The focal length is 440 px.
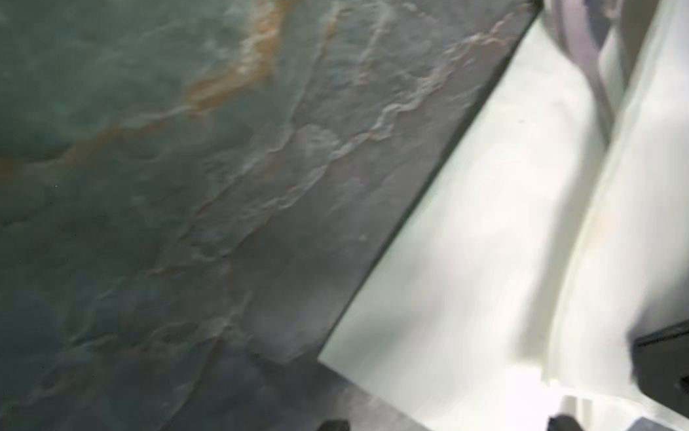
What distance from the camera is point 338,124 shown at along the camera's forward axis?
116 millimetres

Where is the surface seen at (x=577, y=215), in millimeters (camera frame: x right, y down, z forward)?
(81, 0, 140)

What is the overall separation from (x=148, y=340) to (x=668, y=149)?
16.2 cm

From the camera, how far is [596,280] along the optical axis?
0.439ft

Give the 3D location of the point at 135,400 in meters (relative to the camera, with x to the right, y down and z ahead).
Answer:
(-0.043, 0.037, 0.110)

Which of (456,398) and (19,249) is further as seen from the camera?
(456,398)

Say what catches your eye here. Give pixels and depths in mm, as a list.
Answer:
- grey stone-patterned tabletop [76, 149]: 102 mm
- white paper napkin [483, 285]: 132 mm

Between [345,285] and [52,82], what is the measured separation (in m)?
0.07

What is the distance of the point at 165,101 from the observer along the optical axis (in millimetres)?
106

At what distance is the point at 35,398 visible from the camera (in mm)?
105

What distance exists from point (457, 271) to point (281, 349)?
0.05 meters

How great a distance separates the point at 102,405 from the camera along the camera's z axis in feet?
0.35

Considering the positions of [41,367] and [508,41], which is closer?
[41,367]

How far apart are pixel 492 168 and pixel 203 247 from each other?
0.08 metres

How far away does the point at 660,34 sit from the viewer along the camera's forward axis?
0.430 ft

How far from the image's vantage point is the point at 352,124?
11.7cm

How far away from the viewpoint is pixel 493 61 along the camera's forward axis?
128 millimetres
